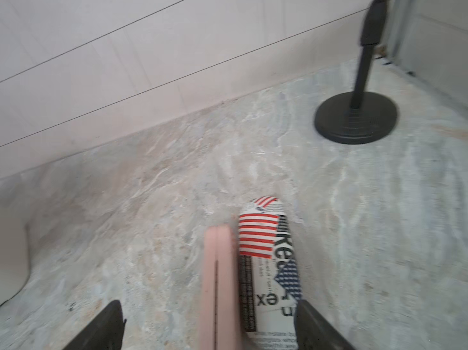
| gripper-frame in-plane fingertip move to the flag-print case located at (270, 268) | right by 0.066 m, down by 0.083 m |
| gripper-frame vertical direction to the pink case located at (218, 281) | down |
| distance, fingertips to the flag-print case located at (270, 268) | 0.148 m |
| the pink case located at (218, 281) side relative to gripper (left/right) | right |
